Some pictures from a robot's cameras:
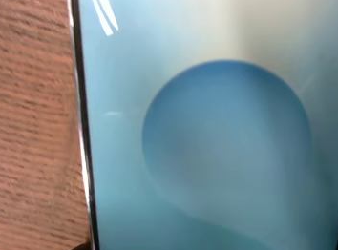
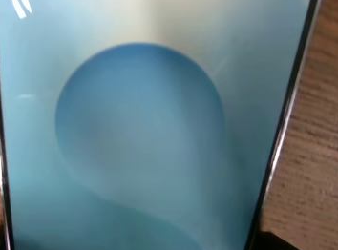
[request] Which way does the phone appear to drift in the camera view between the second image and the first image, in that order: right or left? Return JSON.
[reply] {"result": "right"}
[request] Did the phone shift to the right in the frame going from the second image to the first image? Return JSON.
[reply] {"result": "yes"}
